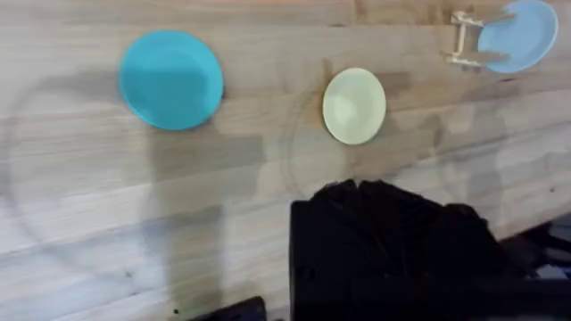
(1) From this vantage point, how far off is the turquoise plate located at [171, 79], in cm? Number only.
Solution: 38.2
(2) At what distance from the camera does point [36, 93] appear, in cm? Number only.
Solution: 33.4
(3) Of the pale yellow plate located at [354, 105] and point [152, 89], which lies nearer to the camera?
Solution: point [152, 89]
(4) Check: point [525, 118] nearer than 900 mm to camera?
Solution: yes
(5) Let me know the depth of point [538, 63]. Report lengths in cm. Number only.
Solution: 67.9
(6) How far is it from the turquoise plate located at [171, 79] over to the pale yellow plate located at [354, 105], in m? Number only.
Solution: 0.266
